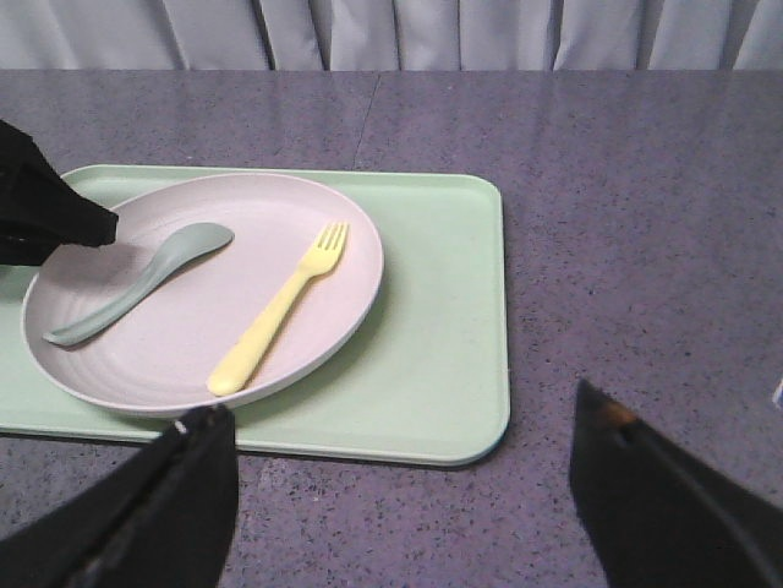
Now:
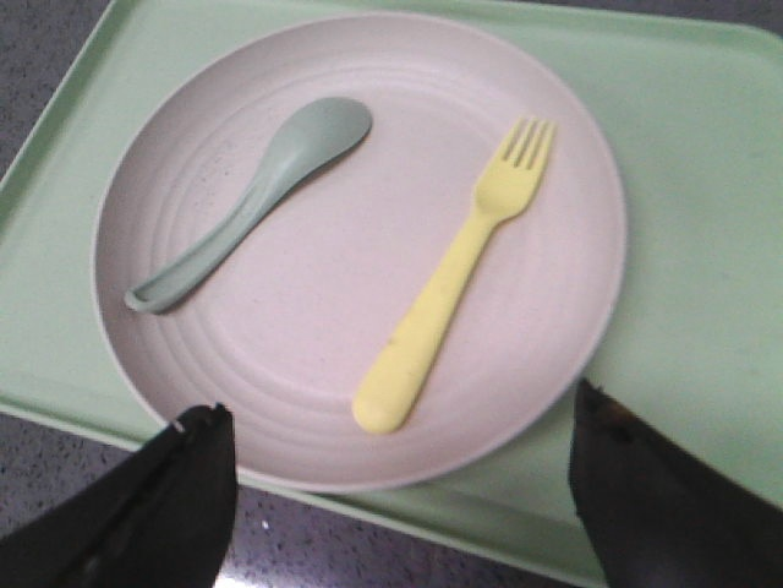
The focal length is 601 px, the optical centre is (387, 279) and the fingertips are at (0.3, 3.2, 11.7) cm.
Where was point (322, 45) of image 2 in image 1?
[201, 195]
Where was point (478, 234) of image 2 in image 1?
[298, 282]
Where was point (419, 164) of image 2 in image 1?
[264, 255]
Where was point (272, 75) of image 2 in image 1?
[165, 214]
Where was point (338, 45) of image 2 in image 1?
[212, 195]
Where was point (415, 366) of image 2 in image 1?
[252, 353]
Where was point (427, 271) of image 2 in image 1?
[265, 308]
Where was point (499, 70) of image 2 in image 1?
[314, 199]
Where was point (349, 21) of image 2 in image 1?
[219, 179]
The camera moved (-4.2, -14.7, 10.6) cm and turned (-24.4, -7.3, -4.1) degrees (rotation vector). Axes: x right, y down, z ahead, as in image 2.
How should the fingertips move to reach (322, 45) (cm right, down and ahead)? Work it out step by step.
Match in image 1: (201, 195)
Lens distortion: small
With the camera's turn undone = (201, 195) rotated by (24.4, 7.3, 4.1) degrees = (276, -107)
Shift in y = -107 - 45 = -152 px
Pixels from centre = -107 - 279 = -386 px
Depth = (focal length × move down - pixels from centre × move ahead) / shift = (601 × (-14.7) - (-386) × 10.6) / (-152) = (-8834.7 - (-4091.6)) / (-152) = -4743.1 / (-152) = 31.2 cm
Right of the camera = (x - centre x) × depth / focal length = (322 - 387) × 31.2 / 601 = -3.4 cm
Down from the camera = (y - centre y) × depth / focal length = (45 - 279) × 31.2 / 601 = -12.1 cm
Offset = (right, down, depth) - fingertips = (-3.4, -12.1, 31.2) - (0.3, 3.2, 11.7) = (-3.7, -15.3, 19.5) cm
Between the fingers? no
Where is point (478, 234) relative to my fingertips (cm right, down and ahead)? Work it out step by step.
Match in image 1: (298, 282)
Lens distortion: small
With the camera's turn undone = (298, 282) rotated by (24.4, 7.3, 4.1) degrees = (381, 7)
Shift in y = 7 - 234 = -227 px
Pixels from centre = 7 - 279 = -272 px
Depth = (focal length × move down - pixels from centre × move ahead) / shift = (601 × (-14.7) - (-272) × 10.6) / (-227) = (-8834.7 - (-2883.2)) / (-227) = -5951.5 / (-227) = 26.2 cm
Right of the camera = (x - centre x) × depth / focal length = (478 - 387) × 26.2 / 601 = 4.0 cm
Down from the camera = (y - centre y) × depth / focal length = (234 - 279) × 26.2 / 601 = -2.0 cm
Offset = (right, down, depth) - fingertips = (4.0, -2.0, 26.2) - (0.3, 3.2, 11.7) = (3.7, -5.2, 14.5) cm
Between the fingers? no
